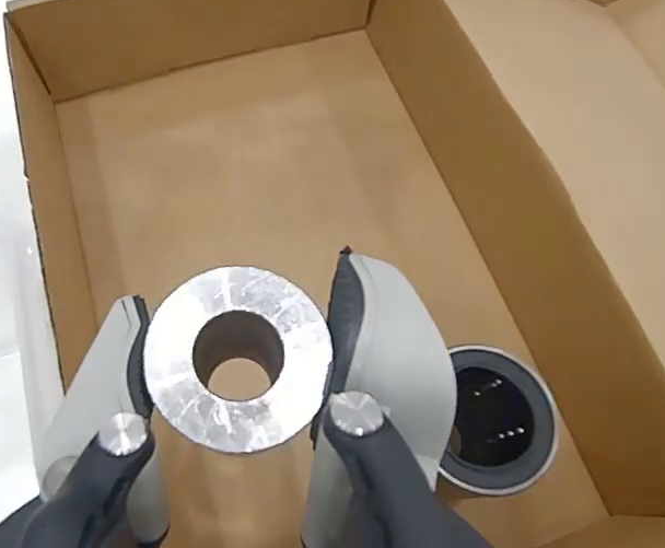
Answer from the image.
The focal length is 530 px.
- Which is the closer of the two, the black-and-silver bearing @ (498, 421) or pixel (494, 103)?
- the black-and-silver bearing @ (498, 421)
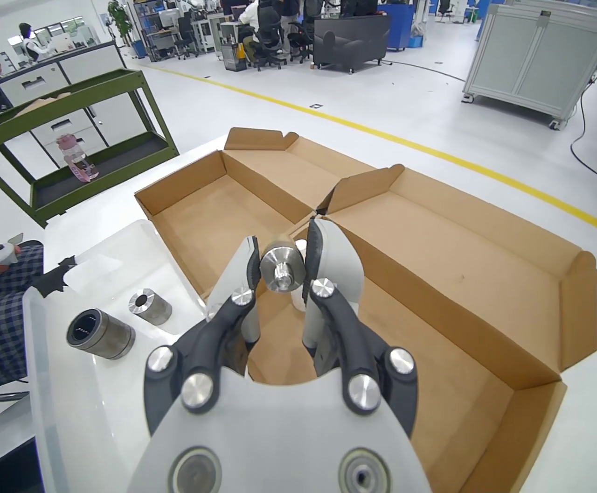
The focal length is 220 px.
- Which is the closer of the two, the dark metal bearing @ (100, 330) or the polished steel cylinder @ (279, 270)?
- the polished steel cylinder
